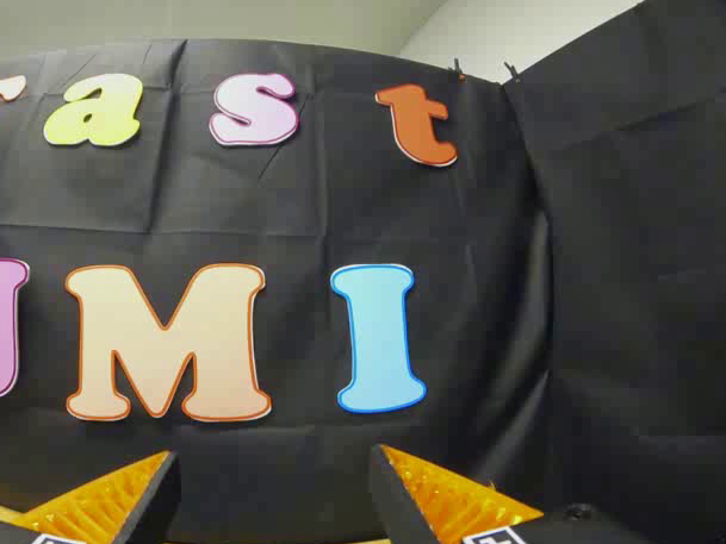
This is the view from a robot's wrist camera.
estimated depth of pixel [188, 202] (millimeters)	658
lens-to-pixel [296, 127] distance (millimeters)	800
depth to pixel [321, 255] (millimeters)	702
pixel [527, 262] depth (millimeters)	864
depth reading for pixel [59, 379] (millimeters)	474
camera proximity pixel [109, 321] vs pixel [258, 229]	pixel [109, 321]
